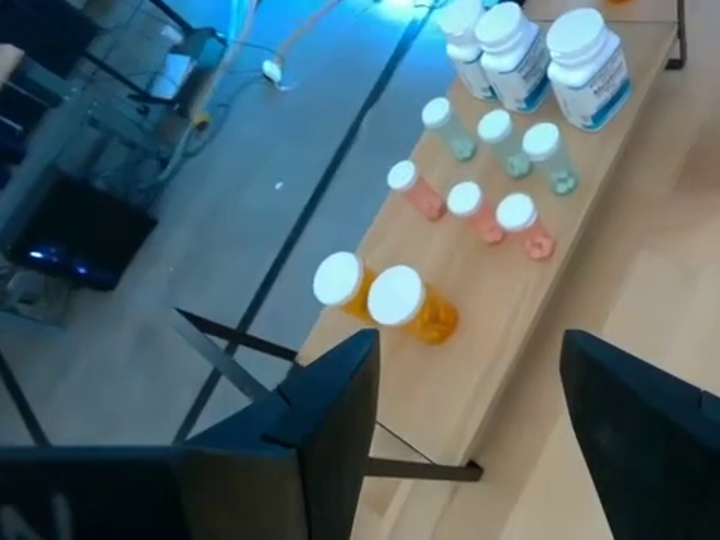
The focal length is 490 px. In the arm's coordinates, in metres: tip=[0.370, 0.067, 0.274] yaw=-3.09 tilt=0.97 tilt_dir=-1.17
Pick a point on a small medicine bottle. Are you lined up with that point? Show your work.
Small medicine bottle: at (407, 305)
Going straight down, the gripper lands at: (631, 493)
Error right in the picture ≈ -0.110 m
Error up in the picture ≈ 0.115 m
Picture right, in the arm's axes = (cos(yaw), sin(yaw)) = (cos(-3.09), sin(-3.09)) = (-0.999, -0.052)
Picture up, in the arm's axes = (-sin(yaw), cos(yaw)) = (0.052, -0.999)
Move = error right × picture right + error up × picture up = -0.110 × (-0.999, -0.052) + 0.115 × (0.052, -0.999) = (0.116, -0.109) m
Goal = tip + move = (0.370, 0.067) + (0.116, -0.109) = (0.486, -0.042) m
Length of the move = √(0.116² + (-0.109)²) = 0.159 m
Lined up (within 0.02 m)? 0.159 ≥ 0.02, so no
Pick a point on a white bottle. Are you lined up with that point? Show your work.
White bottle: at (590, 77)
Going straight down, the gripper lands at: (631, 493)
Error right in the picture ≈ 0.041 m, ignoring height (the point only appears left of the landing spot because of the viewpoint)
Error up in the picture ≈ 0.259 m
Picture right, in the arm's axes = (cos(yaw), sin(yaw)) = (cos(-3.09), sin(-3.09)) = (-0.999, -0.052)
Picture up, in the arm's axes = (-sin(yaw), cos(yaw)) = (0.052, -0.999)
Move = error right × picture right + error up × picture up = 0.041 × (-0.999, -0.052) + 0.259 × (0.052, -0.999) = (-0.027, -0.261) m
Goal = tip + move = (0.370, 0.067) + (-0.027, -0.261) = (0.343, -0.194) m
Length of the move = √((-0.027)² + (-0.261)²) = 0.262 m
Lined up (within 0.02 m)? 0.262 ≥ 0.02, so no
